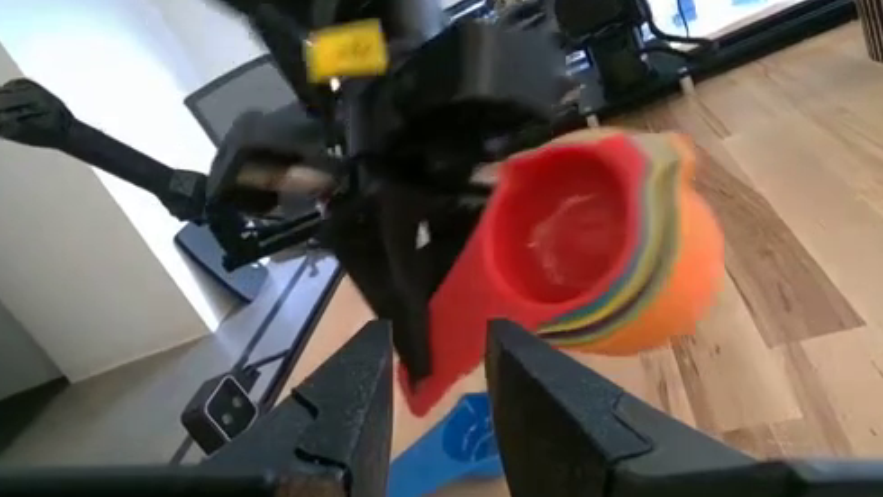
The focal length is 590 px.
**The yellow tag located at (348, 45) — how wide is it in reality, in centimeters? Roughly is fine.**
2

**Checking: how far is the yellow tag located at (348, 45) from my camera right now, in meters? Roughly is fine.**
0.26

